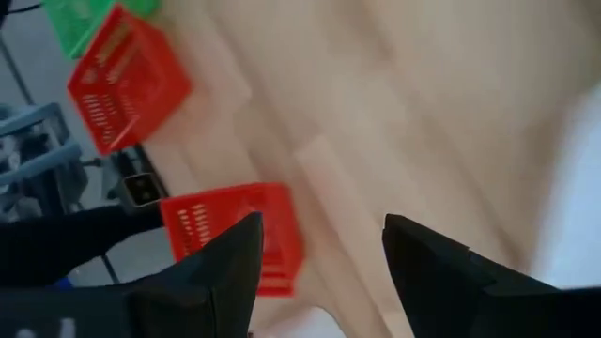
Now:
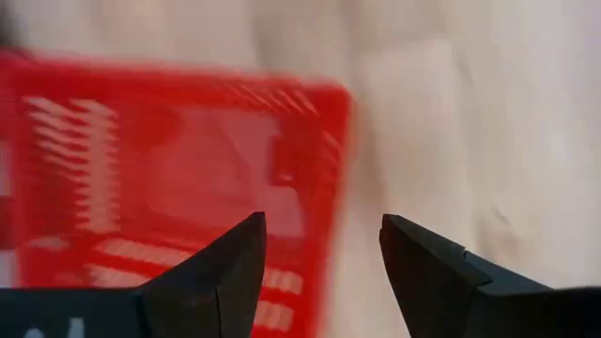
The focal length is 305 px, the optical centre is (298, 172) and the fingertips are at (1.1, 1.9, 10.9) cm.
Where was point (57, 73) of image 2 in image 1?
[183, 201]
